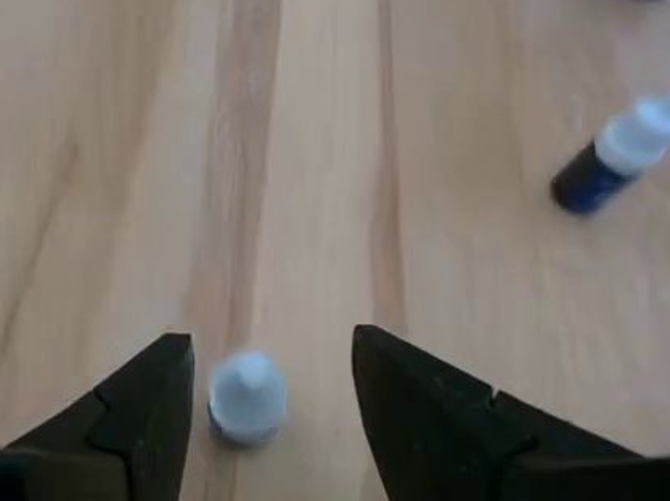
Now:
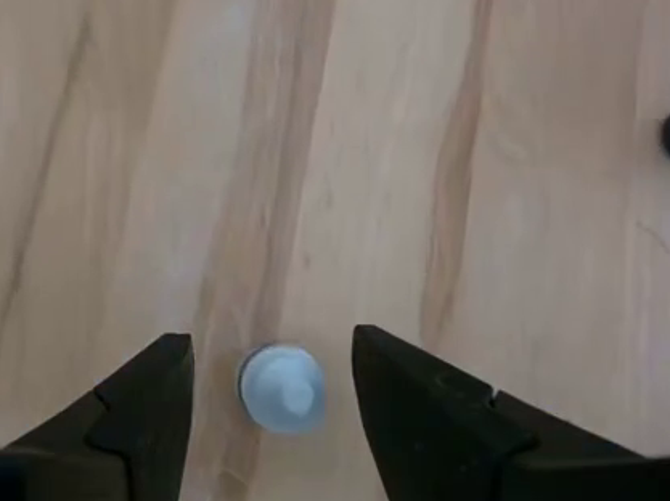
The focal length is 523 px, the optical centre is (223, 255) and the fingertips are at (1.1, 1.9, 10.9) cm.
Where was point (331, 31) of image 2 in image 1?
[270, 132]
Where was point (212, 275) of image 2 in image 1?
[185, 322]
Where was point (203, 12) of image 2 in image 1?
[168, 126]
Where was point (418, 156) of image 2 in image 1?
[353, 219]
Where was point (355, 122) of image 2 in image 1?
[297, 197]
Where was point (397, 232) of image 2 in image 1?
[343, 279]
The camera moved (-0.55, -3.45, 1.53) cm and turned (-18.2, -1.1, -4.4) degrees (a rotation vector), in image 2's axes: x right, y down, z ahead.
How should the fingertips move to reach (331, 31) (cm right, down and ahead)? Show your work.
In image 1: (270, 132)
Lens distortion: small
Without the rotation = (270, 132) rotated by (18.2, 1.1, 4.4) degrees = (305, -60)
Parallax in y = -60 − 31 = -91 px
Pixels from centre = -60 − 255 = -315 px
Depth = (focal length × move down − pixels from centre × move ahead) ÷ parallax = (523 × (-3.45) − (-315) × 1.53) ÷ (-91) = (-1804.35 − (-481.95)) ÷ (-91) = -1322.4 ÷ (-91) = 14.5 cm
Right of the camera = (x − centre x) × depth ÷ focal length = (331 − 223) × 14.5 ÷ 523 = 3.0 cm
Down from the camera = (y − centre y) × depth ÷ focal length = (31 − 255) × 14.5 ÷ 523 = -6.2 cm
Offset = (right, down, depth) − fingertips = (3.0, -6.2, 14.5) − (1.1, 1.9, 10.9) = (1.9, -8.1, 3.6) cm
Is that point where the fingertips would close? no
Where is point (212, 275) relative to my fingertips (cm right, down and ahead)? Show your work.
In image 1: (185, 322)
Lens distortion: small
Without the rotation = (185, 322) rotated by (18.2, 1.1, 4.4) degrees = (196, 152)
Parallax in y = 152 − 275 = -123 px
Pixels from centre = 152 − 255 = -103 px
Depth = (focal length × move down − pixels from centre × move ahead) ÷ parallax = (523 × (-3.45) − (-103) × 1.53) ÷ (-123) = (-1804.35 − (-157.59)) ÷ (-123) = -1646.76 ÷ (-123) = 13.4 cm
Right of the camera = (x − centre x) × depth ÷ focal length = (212 − 223) × 13.4 ÷ 523 = -0.3 cm
Down from the camera = (y − centre y) × depth ÷ focal length = (275 − 255) × 13.4 ÷ 523 = 0.5 cm
Offset = (right, down, depth) − fingertips = (-0.3, 0.5, 13.4) − (1.1, 1.9, 10.9) = (-1.4, -1.4, 2.5) cm
Is that point where the fingertips would close? no
